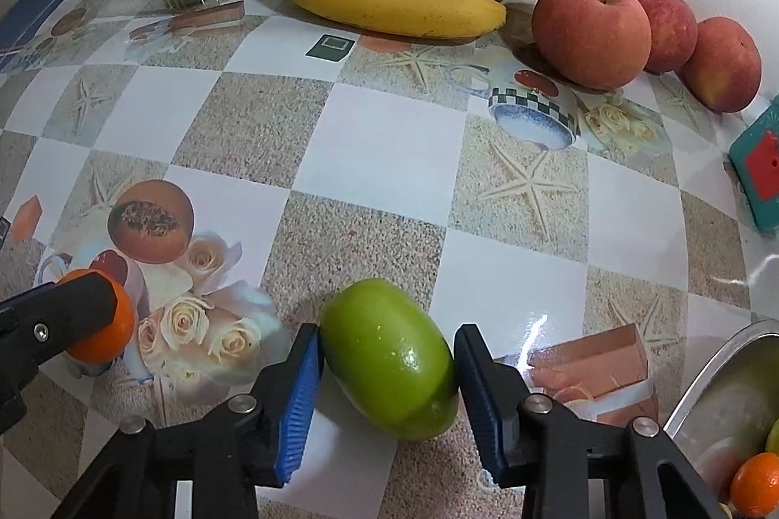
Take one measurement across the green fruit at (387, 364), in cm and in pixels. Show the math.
True size ≈ 3.3 cm
Opposite edges: (345, 392), (439, 331)
Size in the image = sqrt((439 - 345)^2 + (392 - 331)^2) = 112 px
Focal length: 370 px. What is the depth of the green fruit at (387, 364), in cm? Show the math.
Depth = focal length * true size / size in the image = 370 * 3.3 / 112 = 10.9 cm
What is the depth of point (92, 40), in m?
0.196
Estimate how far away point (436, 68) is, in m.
0.181
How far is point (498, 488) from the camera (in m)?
0.114
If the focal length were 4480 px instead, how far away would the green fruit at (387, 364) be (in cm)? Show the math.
Depth = focal length * true size / size in the image = 4480 * 3.3 / 112 = 132.0 cm
